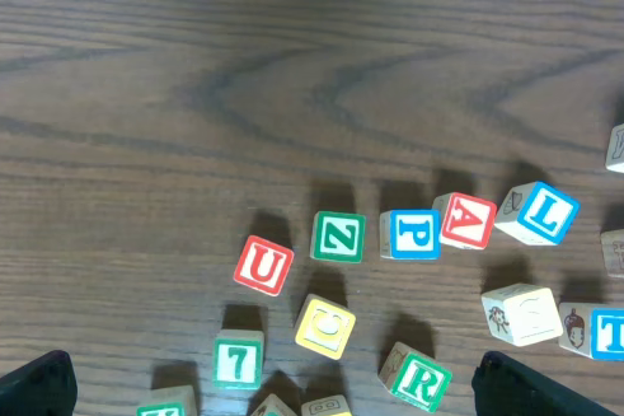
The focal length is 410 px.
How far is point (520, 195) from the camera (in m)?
0.265
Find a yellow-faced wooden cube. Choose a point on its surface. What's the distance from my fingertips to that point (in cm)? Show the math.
Where the fingertips would meet: pixel (266, 375), depth ~ 9.5 cm
Yellow-faced wooden cube: pixel (325, 322), depth ~ 25.4 cm
Ahead = object depth - fingertip depth = 25.4 - 9.5 = 15.9 cm
Right of the fingertips ~ 3.5 cm
Down from the fingertips ~ 2.3 cm
Distance = sqrt(ahead**2 + right**2 + down**2) = sqrt(15.9**2 + 3.5**2 + 2.3**2) = 16.4 cm
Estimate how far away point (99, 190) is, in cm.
29.1
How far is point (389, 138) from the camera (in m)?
0.288
